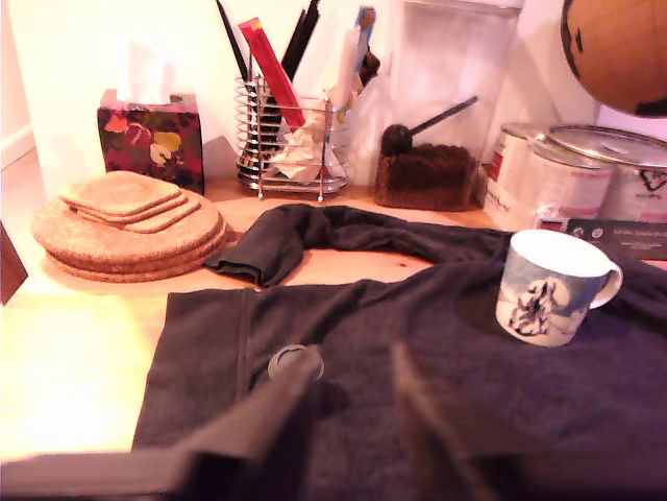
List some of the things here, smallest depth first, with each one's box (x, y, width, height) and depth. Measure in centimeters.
black shirt: [134, 205, 533, 295], 38.3 cm
white mug: [496, 230, 127, 117], 39.5 cm
round cork trivet: [48, 249, 169, 34], 44.7 cm
round cork trivet: [32, 190, 191, 75], 46.4 cm
round cork trivet: [47, 222, 181, 53], 50.6 cm
brown globe: [561, 0, 106, 117], 51.5 cm
metal can: [519, 140, 95, 78], 56.0 cm
metal can: [548, 125, 119, 97], 57.1 cm
floral tissue box: [98, 90, 106, 104], 57.6 cm
red chopstick packet: [239, 18, 66, 114], 59.2 cm
wire utensil basket: [236, 75, 111, 126], 64.1 cm
metal can: [489, 122, 56, 74], 64.9 cm
clear coffee container: [375, 0, 148, 211], 66.4 cm

